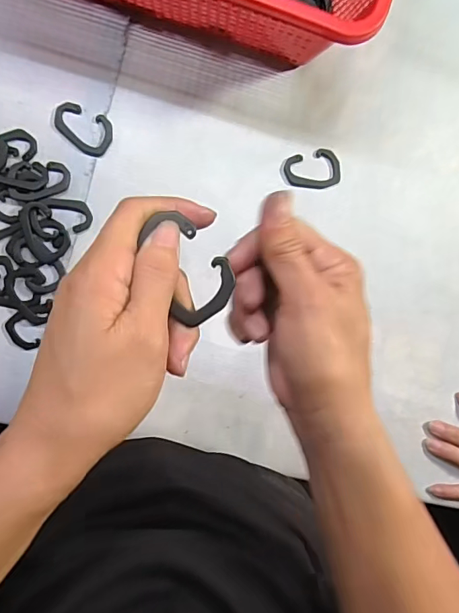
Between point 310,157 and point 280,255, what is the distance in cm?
25.4

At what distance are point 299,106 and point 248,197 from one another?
0.098m

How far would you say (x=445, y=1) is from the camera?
43.9cm

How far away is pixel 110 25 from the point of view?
0.405m

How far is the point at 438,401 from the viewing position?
469mm

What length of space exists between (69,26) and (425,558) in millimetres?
476

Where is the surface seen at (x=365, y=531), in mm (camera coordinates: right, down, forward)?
(66, 110, 224)

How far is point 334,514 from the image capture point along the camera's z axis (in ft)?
0.765

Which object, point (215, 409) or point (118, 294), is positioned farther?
point (215, 409)

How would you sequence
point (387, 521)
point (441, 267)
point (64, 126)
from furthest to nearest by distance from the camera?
point (441, 267)
point (64, 126)
point (387, 521)

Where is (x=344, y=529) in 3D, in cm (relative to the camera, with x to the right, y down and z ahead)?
(5.8, 11.2, 23.0)

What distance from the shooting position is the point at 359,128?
436mm

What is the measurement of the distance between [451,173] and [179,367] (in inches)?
14.90

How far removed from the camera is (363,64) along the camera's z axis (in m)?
0.436

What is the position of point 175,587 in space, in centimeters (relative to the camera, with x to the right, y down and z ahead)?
(-2.7, 14.0, 22.9)

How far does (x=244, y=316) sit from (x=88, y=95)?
0.296 meters

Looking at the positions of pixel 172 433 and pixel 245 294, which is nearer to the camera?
pixel 245 294

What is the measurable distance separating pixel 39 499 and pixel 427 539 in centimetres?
18.3

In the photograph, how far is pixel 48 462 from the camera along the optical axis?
0.167m

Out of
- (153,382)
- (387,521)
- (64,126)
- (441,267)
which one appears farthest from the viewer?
(441,267)

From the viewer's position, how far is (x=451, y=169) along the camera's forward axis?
45.0cm

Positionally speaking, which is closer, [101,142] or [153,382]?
[153,382]

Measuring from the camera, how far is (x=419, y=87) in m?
0.437
